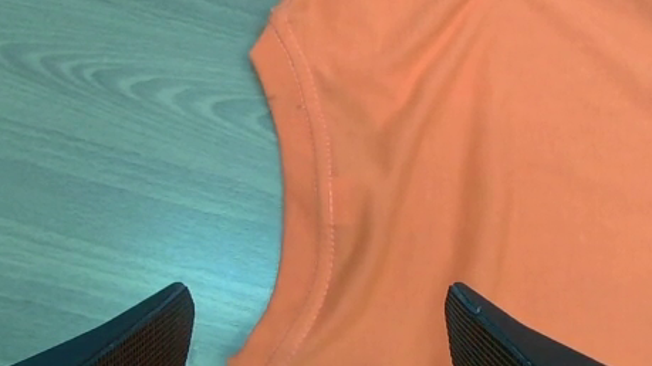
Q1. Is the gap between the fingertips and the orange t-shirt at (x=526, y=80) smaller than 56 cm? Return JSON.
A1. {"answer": true}

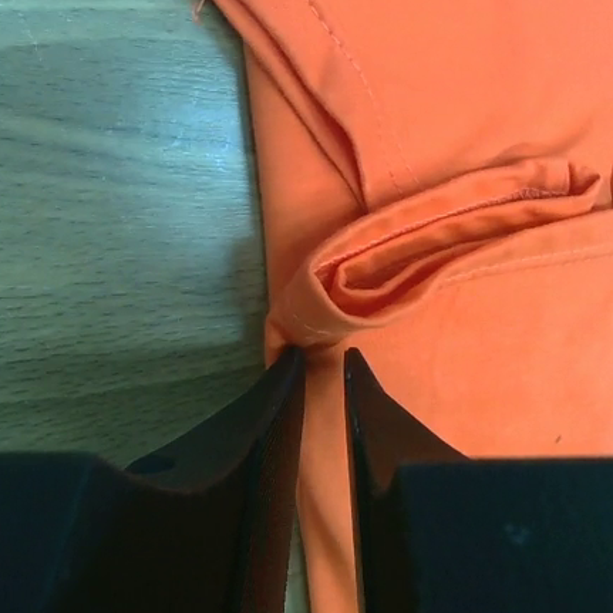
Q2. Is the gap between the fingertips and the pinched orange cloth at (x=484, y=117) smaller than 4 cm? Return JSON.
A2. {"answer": false}

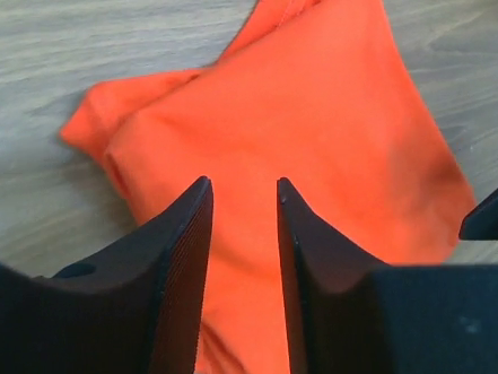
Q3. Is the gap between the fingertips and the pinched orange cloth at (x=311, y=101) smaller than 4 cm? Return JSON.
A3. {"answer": false}

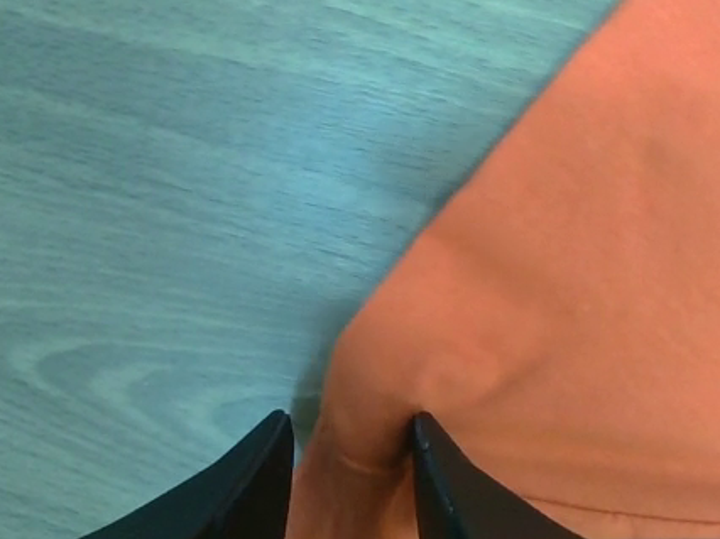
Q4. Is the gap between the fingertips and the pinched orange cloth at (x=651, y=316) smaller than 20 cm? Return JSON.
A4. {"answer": true}

